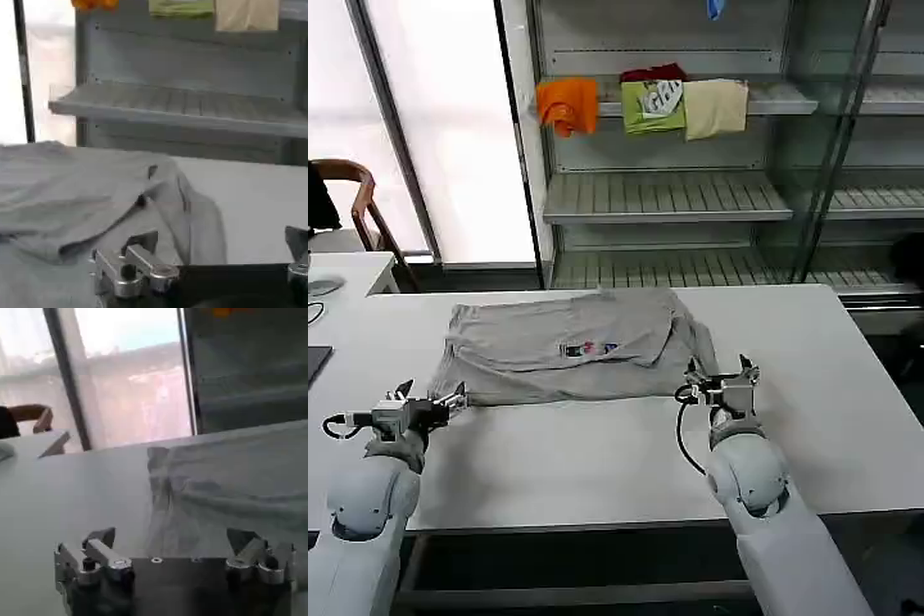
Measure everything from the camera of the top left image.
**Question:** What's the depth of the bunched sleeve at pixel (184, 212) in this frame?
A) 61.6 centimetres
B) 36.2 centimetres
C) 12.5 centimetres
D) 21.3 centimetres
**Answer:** B)

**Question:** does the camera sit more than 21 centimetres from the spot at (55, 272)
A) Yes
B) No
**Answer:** A)

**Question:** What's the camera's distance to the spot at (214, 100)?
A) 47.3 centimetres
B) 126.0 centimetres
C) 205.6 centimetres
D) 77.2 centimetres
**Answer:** B)

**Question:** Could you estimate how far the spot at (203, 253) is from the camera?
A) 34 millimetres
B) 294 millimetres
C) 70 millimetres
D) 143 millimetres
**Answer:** B)

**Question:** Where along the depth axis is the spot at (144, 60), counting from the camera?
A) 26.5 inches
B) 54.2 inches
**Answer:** B)

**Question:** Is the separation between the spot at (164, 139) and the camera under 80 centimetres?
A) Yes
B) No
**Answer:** B)

